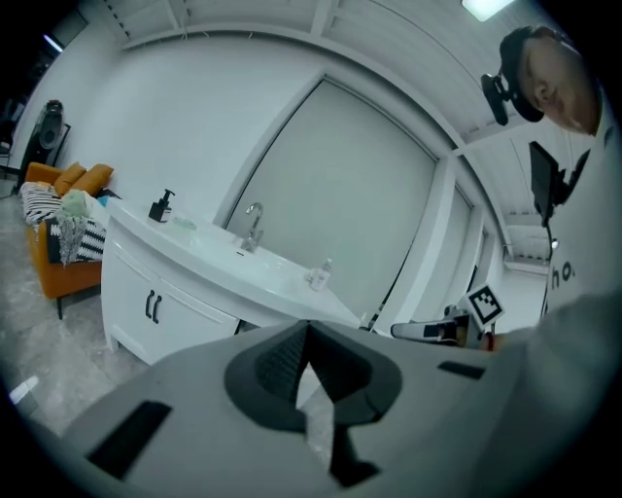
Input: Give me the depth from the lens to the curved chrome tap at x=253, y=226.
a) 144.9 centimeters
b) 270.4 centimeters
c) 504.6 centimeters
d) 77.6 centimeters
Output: d) 77.6 centimeters
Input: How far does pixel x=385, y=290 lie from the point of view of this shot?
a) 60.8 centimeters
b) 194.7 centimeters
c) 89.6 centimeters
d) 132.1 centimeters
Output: d) 132.1 centimeters
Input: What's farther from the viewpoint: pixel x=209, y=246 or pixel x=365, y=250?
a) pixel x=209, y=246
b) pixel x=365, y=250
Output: b) pixel x=365, y=250
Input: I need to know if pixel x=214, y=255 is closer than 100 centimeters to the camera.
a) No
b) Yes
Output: b) Yes
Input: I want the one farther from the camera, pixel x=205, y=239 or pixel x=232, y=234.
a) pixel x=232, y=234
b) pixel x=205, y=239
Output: a) pixel x=232, y=234
